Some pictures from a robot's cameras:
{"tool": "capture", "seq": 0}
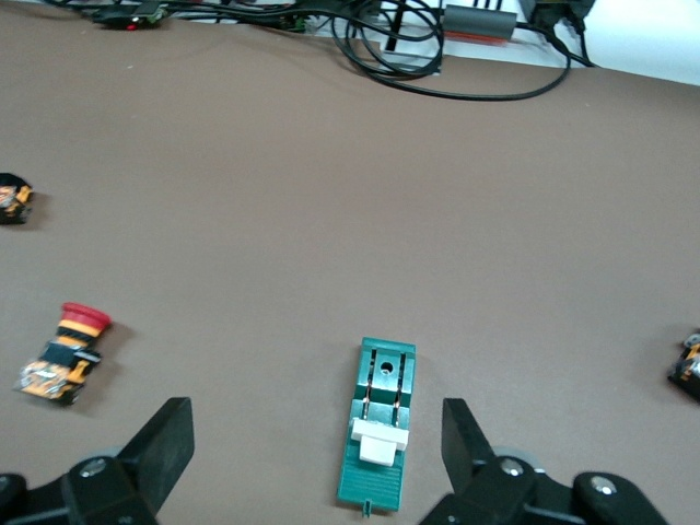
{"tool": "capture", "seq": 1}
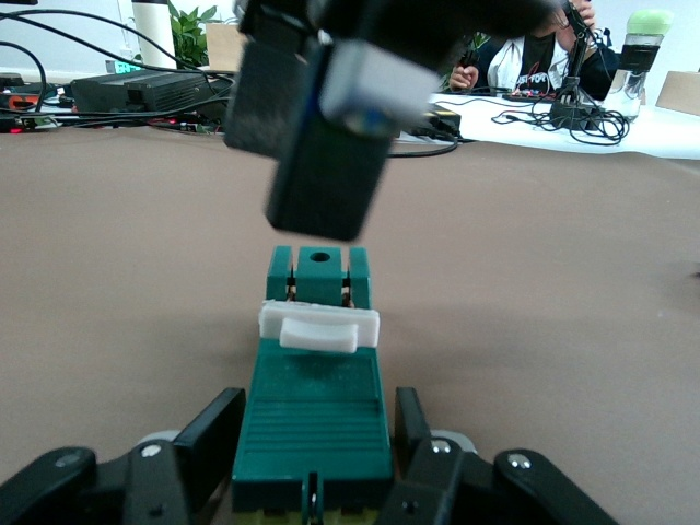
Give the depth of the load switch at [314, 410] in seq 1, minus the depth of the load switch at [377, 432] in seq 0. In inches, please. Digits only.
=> -6.0
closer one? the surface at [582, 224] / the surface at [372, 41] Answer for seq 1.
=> surface at [372, 41]
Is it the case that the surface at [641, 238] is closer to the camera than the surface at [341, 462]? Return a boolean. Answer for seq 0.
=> False
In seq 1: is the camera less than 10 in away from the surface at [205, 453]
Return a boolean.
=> True
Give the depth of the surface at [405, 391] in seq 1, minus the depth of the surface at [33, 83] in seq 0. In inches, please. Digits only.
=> -14.2
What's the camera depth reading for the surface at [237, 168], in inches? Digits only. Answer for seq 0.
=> 17.8
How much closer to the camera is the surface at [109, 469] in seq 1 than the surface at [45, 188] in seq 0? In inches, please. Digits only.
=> 13.1
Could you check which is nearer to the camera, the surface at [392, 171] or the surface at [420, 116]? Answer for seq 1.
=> surface at [420, 116]
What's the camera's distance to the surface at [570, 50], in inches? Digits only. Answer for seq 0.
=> 21.4
